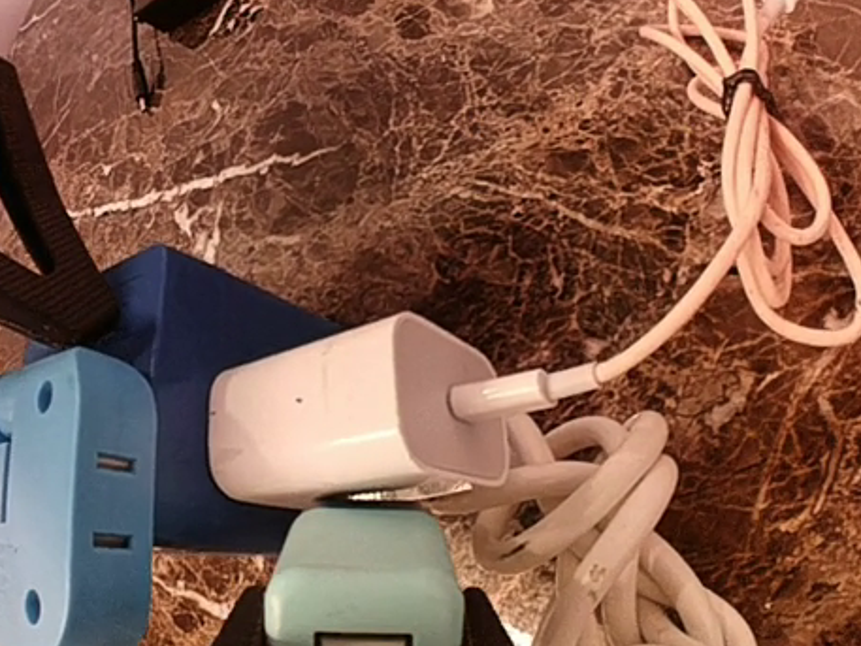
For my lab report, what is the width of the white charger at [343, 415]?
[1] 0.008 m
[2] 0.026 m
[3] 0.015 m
[2] 0.026 m

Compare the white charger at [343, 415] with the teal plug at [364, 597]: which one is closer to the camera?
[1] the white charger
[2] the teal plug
[2] the teal plug

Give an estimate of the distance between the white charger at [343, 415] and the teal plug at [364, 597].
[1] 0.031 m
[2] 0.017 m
[1] 0.031 m

